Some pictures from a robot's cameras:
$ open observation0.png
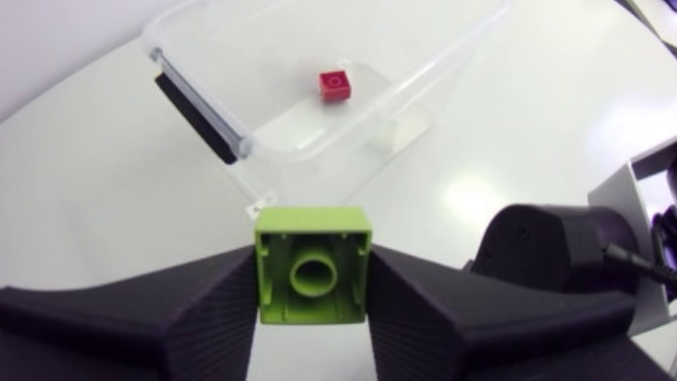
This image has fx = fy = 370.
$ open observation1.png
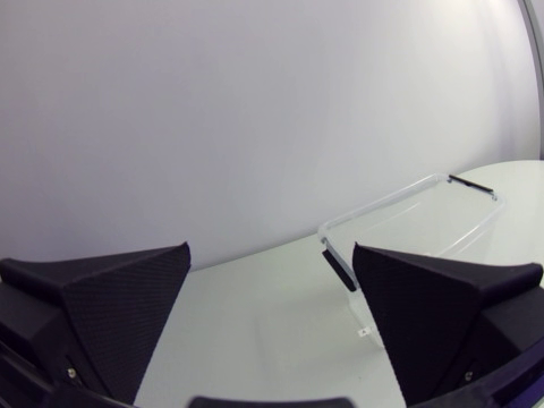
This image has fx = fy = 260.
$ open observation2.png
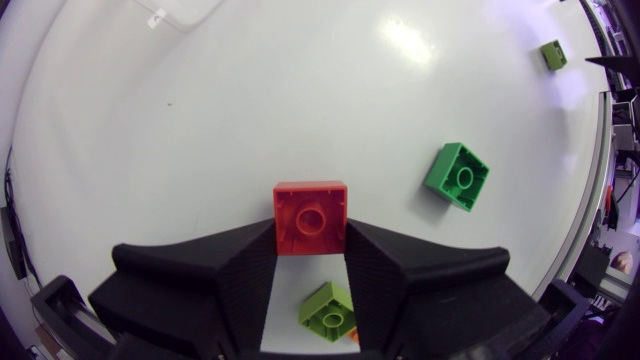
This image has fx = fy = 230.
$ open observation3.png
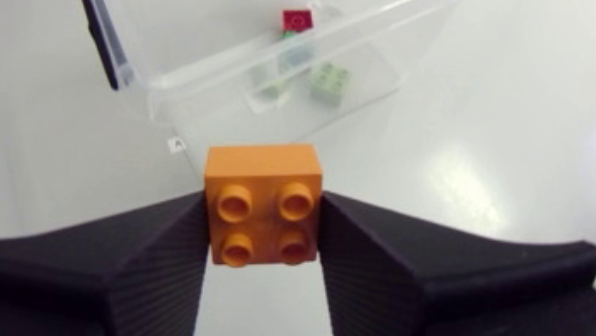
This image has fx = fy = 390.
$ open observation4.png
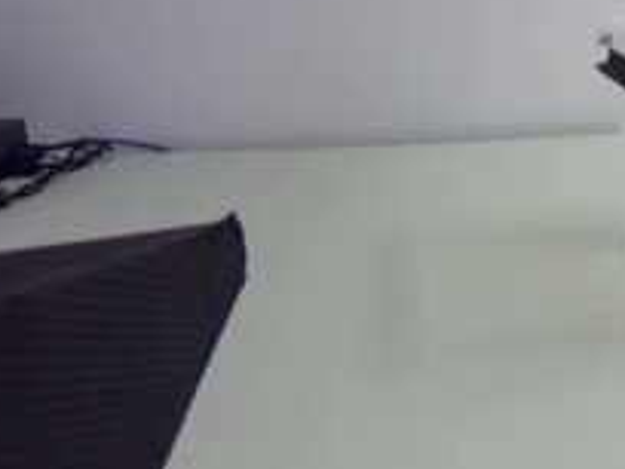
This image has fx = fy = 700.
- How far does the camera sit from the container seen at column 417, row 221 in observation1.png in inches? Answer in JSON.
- {"value_in": 17.7}
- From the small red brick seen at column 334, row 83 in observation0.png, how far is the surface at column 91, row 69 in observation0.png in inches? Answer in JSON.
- {"value_in": 15.0}
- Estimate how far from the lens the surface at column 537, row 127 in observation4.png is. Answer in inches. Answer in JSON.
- {"value_in": 30.6}
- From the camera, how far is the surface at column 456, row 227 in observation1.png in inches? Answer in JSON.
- {"value_in": 16.5}
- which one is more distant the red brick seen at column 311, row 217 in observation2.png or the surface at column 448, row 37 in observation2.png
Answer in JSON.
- {"value": "surface at column 448, row 37 in observation2.png"}
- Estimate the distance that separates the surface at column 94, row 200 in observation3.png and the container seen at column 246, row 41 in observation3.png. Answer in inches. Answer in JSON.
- {"value_in": 9.1}
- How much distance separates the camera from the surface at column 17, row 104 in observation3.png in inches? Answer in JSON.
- {"value_in": 13.7}
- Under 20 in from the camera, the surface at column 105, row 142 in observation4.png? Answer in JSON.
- {"value": false}
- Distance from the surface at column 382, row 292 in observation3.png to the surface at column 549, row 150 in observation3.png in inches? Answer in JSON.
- {"value_in": 16.6}
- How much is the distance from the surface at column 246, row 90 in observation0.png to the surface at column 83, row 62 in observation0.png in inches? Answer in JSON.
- {"value_in": 13.4}
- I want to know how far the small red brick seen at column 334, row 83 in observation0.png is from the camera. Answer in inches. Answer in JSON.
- {"value_in": 16.7}
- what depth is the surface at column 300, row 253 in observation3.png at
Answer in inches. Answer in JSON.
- {"value_in": 4.2}
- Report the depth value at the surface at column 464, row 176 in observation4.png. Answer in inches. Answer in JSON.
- {"value_in": 27.0}
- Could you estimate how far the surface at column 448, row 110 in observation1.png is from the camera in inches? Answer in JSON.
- {"value_in": 26.2}
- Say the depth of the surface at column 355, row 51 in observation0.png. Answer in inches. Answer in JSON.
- {"value_in": 18.0}
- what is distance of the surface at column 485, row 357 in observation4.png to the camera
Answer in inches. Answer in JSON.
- {"value_in": 16.4}
